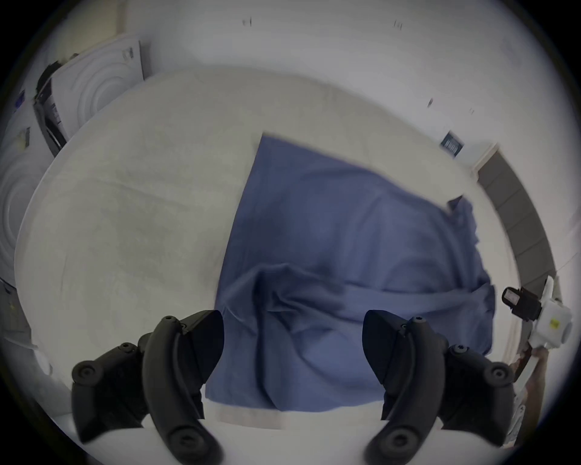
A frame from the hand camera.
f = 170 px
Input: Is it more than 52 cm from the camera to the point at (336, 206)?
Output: Nope.
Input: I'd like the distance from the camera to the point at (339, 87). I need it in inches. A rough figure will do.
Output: It's roughly 23 in from the lens.
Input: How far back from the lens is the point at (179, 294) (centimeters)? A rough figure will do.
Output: 14 cm from the camera.
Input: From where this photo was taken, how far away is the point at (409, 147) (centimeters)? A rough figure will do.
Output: I'd say 42 cm.
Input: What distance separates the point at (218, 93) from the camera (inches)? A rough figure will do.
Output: The depth is 12 in.
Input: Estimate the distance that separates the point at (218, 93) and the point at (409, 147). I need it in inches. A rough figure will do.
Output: 23 in
